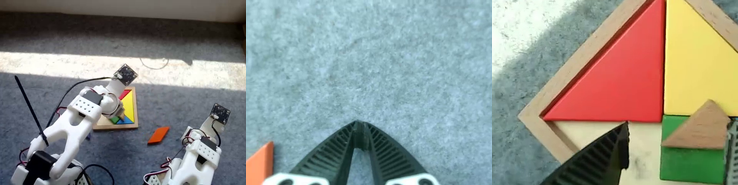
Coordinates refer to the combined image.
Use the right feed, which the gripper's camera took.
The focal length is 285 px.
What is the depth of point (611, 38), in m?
0.157
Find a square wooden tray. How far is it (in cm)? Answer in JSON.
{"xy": [593, 51], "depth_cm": 15.9}
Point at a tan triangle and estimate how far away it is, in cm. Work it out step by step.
Location: (698, 127)
Opposite edges: (686, 121), (711, 149)
Apparent span = sqrt((711 - 686)^2 + (149 - 121)^2) = 38 px
Physical span: about 1.9 cm
Distance from the camera = focal length * physical span / apparent span = 285 * 1.9 / 38 = 14.2 cm
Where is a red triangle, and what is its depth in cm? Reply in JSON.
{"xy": [630, 77], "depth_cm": 15.5}
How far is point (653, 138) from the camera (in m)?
0.162
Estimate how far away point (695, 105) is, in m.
0.149
